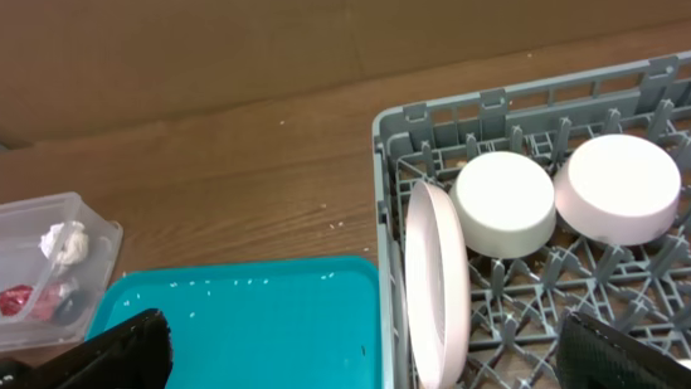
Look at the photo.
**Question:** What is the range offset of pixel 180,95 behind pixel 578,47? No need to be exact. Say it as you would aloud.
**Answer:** fifteen centimetres

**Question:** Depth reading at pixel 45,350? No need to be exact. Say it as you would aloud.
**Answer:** fifty-nine centimetres

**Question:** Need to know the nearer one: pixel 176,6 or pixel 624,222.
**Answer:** pixel 624,222

